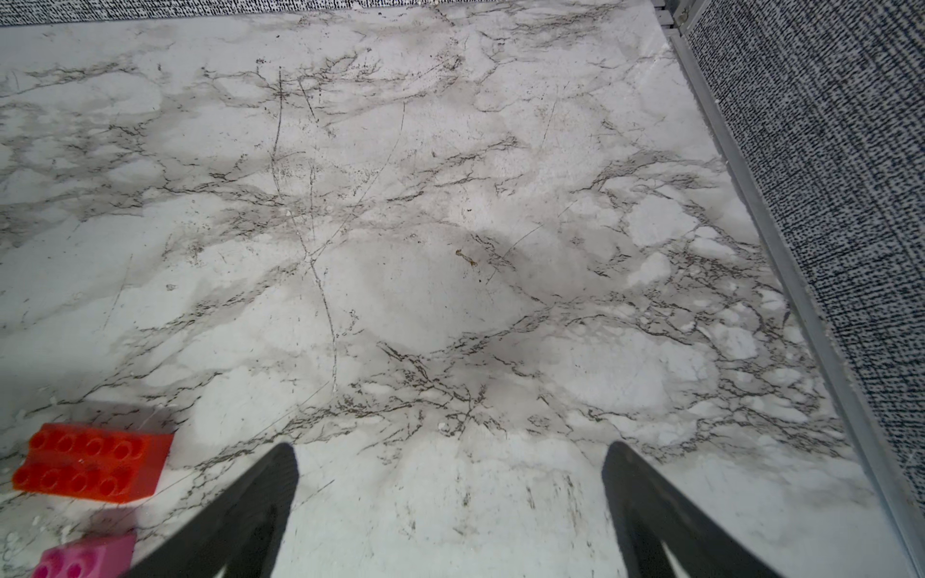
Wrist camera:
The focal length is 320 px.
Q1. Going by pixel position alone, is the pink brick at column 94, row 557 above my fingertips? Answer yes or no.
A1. No

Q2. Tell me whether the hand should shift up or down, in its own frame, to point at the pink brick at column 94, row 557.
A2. Down

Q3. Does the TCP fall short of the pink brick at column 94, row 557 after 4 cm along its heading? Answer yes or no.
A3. No

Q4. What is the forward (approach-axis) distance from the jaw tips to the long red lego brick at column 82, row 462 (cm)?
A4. About 5.5 cm

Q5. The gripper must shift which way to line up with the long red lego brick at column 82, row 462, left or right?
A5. Left

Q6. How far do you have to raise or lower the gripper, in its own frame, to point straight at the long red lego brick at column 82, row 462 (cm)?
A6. Down: 7.8 cm

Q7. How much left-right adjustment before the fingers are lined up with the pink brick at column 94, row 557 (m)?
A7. Left: 0.184 m

